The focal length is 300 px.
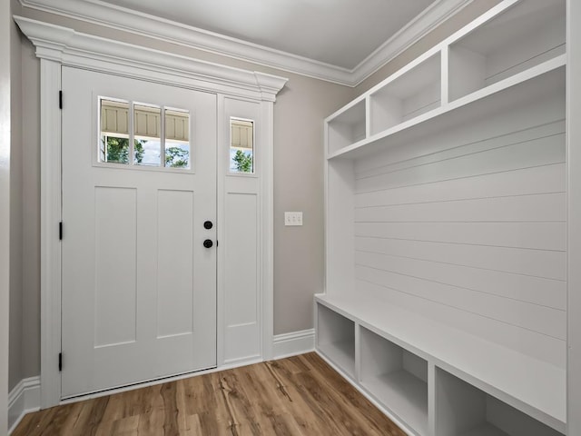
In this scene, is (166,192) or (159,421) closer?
(159,421)

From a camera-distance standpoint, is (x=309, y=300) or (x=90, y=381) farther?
(x=309, y=300)

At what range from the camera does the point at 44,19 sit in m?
1.77

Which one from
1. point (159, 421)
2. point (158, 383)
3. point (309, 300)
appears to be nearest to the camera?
point (159, 421)

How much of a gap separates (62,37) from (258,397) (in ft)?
8.09

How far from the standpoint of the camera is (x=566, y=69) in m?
1.01

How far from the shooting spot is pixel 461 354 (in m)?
1.41

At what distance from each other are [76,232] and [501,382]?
233 centimetres

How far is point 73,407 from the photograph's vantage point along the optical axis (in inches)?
68.9

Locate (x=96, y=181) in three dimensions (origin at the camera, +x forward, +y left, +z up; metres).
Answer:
(1.87, 1.23, 0.23)

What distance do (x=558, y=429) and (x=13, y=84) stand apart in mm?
2854

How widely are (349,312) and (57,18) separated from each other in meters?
2.62

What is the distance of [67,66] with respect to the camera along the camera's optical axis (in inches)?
71.2

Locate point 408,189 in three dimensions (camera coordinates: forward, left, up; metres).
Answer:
(2.07, -0.82, 0.20)

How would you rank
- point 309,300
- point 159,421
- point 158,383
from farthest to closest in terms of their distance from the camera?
1. point 309,300
2. point 158,383
3. point 159,421

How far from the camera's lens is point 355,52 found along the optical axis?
238 cm

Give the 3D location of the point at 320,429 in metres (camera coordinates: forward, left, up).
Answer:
(1.57, -0.16, -1.12)

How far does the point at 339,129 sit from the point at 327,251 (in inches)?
41.8

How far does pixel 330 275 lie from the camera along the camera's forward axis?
2527mm

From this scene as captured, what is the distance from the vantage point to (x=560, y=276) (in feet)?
4.17

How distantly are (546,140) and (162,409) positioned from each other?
2442 millimetres

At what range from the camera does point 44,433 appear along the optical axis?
1.54 m
